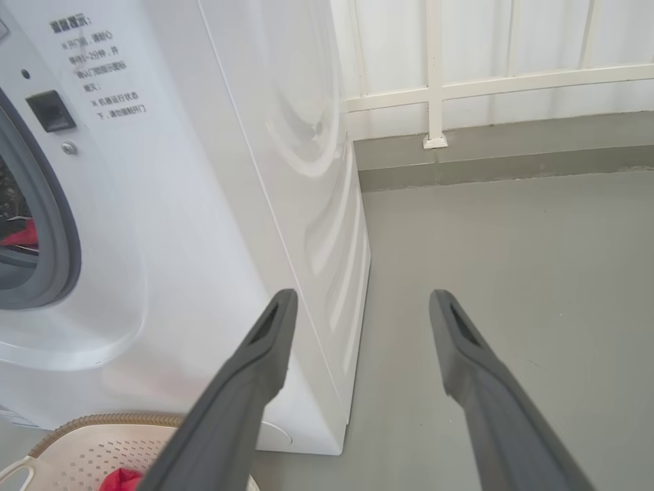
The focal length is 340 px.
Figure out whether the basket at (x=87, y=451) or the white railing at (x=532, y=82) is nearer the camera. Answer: The basket
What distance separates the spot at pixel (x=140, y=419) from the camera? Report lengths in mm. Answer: 411 mm
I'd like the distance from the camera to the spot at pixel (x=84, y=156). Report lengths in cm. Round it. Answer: 23 cm
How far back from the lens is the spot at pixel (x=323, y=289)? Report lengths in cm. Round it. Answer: 40 cm
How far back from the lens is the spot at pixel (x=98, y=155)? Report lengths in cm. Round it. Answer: 23 cm
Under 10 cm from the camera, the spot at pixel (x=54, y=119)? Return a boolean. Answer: False
